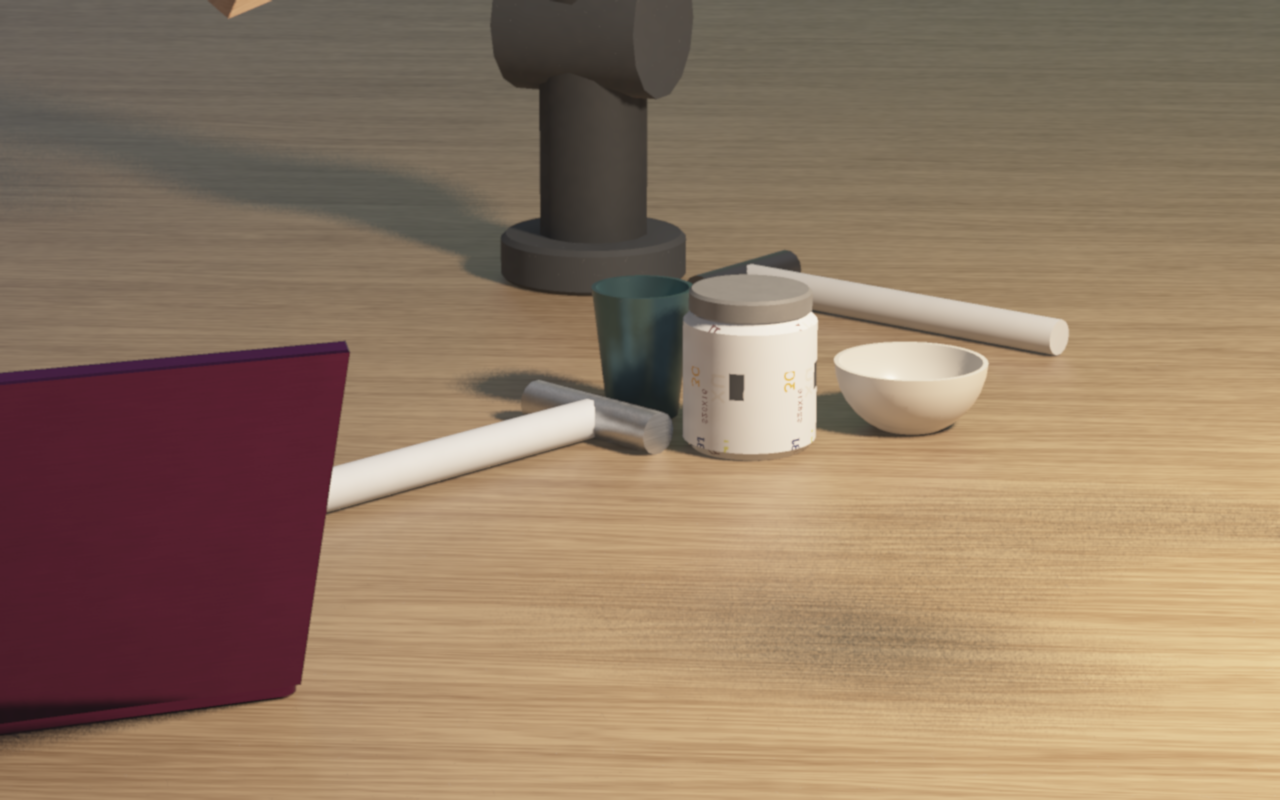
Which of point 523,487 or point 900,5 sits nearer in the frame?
point 523,487

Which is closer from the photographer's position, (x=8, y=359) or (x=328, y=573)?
(x=328, y=573)

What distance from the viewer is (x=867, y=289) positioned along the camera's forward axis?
7.518ft

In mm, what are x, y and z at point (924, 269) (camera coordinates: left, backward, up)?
(-222, -2461, 102)

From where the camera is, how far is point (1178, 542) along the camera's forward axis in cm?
180.0

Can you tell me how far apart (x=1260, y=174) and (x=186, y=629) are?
1558mm

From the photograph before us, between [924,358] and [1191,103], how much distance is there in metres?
1.192

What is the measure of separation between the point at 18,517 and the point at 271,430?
119 mm

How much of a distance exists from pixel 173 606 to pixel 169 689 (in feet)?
0.193

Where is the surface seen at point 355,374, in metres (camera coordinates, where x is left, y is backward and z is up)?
(0.194, -2.155, 0.017)

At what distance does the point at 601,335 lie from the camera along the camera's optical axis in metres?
2.034

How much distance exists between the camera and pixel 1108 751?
1493 mm

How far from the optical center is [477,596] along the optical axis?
5.606 ft

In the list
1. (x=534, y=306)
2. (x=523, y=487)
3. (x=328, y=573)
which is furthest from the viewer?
(x=534, y=306)

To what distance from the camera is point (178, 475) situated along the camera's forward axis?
1.431 metres

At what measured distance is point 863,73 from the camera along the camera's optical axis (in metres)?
3.340

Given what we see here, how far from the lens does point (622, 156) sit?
2.378 m
